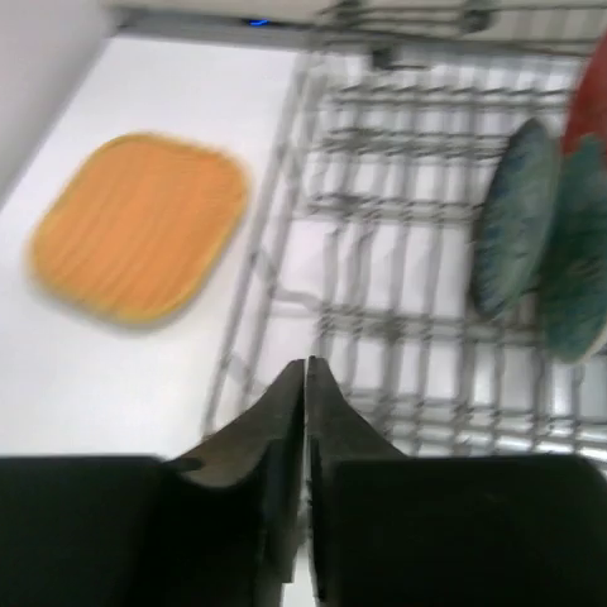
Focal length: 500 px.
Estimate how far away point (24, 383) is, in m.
0.457
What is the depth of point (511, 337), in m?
0.406
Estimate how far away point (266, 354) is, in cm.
43.4
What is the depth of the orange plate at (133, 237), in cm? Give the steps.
True size ≈ 20.0 cm
Edges: (88, 308), (187, 143)
Size in pixels = sqrt((187 - 88)^2 + (308 - 143)^2) = 192 px
Distance = focal length * true size / size in pixels = 500 * 20.0 / 192 = 52.1 cm
